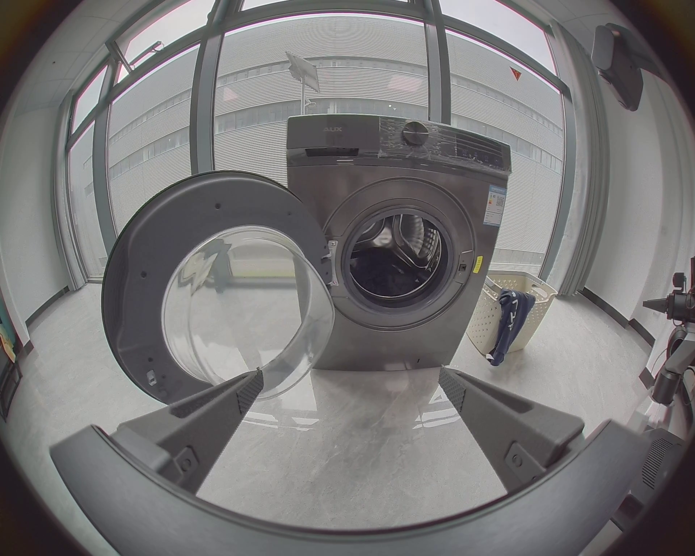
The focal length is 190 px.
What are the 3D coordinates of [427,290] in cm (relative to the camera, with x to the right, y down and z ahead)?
(25.9, 4.0, 58.3)

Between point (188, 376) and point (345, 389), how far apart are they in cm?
56.1

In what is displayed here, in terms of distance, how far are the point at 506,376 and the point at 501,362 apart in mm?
94

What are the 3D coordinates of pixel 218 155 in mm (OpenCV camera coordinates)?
(-884, -840, 985)

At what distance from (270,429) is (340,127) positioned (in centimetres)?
87.0

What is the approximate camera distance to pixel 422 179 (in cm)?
40.0

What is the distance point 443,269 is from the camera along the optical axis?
52.6 cm

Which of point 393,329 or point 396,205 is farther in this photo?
point 393,329

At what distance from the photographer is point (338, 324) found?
1.953 feet

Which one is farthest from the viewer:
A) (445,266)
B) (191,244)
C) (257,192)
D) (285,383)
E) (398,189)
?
(445,266)

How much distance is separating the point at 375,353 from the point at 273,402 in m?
0.417

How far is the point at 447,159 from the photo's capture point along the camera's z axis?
36.6 cm

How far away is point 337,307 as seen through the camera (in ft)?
1.876

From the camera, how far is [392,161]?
382 mm

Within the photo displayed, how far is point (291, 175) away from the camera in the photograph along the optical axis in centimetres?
40.1

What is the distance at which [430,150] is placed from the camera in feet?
1.180

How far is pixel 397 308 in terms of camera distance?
57.5cm

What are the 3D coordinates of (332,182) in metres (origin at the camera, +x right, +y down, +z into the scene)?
(-0.034, -0.223, 0.410)

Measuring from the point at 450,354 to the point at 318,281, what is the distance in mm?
650

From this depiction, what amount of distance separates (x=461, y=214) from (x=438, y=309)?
304 millimetres

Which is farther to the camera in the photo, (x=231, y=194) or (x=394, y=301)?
(x=394, y=301)

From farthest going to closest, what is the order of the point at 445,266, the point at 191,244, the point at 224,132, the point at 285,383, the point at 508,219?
the point at 508,219, the point at 224,132, the point at 445,266, the point at 285,383, the point at 191,244

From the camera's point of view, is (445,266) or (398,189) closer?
(398,189)
